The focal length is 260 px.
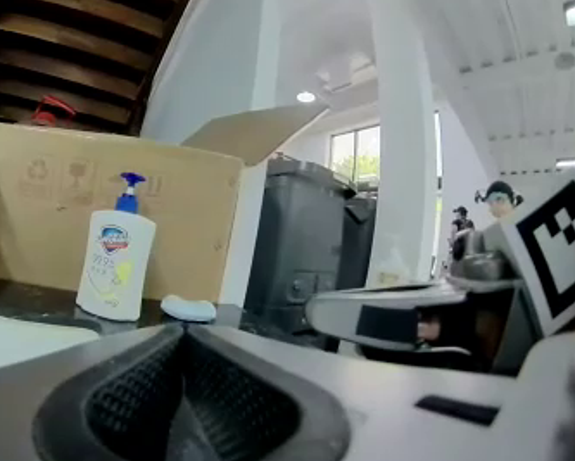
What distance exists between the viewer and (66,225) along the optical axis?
11.52 inches

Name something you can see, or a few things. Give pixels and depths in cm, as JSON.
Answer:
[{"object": "bar", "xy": [189, 309], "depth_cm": 37.5}, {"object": "dispenser", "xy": [114, 258], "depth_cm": 28.0}]

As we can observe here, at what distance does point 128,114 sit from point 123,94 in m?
0.275

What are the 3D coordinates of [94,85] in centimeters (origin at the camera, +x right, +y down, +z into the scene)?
(-143.4, -115.5, 144.6)

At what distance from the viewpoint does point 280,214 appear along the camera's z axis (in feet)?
3.539

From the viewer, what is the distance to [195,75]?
1.237 metres

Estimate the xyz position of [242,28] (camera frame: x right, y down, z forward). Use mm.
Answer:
(-127, -853, 922)

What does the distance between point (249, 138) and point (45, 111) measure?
639 millimetres

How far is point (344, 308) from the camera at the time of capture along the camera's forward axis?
16.7cm

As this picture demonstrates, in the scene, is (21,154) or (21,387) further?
(21,154)

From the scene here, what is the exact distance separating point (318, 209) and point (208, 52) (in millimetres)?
998

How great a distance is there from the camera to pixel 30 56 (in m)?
1.027

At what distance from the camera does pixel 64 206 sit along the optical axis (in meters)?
0.285

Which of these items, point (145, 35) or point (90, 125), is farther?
point (90, 125)

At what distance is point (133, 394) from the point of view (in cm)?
6.7

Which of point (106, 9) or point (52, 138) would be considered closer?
point (52, 138)

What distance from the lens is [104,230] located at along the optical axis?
0.906 feet

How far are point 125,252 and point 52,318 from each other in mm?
128
